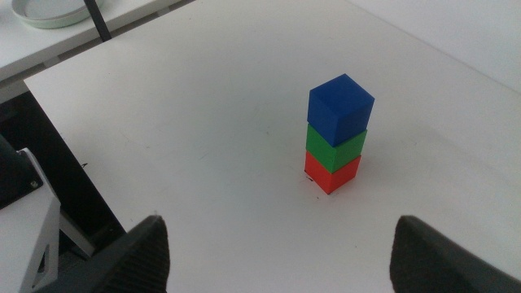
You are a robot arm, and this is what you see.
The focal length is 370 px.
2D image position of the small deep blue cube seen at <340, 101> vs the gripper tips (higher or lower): higher
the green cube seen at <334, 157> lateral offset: 7.7 centimetres to the right
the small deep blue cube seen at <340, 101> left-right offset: 7.6 centimetres to the right
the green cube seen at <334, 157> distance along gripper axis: 29.3 centimetres
